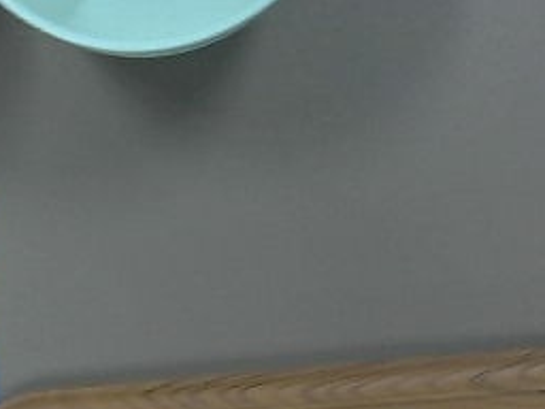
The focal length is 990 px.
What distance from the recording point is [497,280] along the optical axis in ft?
1.202

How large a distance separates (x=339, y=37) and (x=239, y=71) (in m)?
0.039

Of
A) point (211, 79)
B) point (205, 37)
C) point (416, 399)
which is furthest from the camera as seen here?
point (211, 79)

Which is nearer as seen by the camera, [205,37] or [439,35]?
[205,37]

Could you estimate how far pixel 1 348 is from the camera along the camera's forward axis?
35.4cm

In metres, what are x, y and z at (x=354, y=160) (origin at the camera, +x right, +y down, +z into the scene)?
(0.030, -0.016, 0.371)

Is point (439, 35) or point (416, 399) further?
point (439, 35)

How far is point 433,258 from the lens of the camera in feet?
1.203

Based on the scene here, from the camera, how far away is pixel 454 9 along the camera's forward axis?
0.382 m

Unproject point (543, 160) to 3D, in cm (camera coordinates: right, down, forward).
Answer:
(9.8, -1.5, 37.4)

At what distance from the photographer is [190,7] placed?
0.364 meters

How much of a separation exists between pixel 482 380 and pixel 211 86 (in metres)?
0.144

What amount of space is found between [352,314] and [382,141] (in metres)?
0.064

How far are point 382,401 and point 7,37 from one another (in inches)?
7.57

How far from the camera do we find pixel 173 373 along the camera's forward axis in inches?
14.00

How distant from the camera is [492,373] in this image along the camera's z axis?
0.354 meters

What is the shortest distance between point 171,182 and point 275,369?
0.079m

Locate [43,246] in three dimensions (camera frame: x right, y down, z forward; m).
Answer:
(-0.084, 0.015, 0.361)

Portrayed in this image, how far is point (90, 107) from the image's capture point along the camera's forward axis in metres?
0.370

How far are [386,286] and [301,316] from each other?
1.29 inches

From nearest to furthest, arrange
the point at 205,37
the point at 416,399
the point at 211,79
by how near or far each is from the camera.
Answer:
the point at 205,37 → the point at 416,399 → the point at 211,79

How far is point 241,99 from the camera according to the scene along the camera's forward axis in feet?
1.224
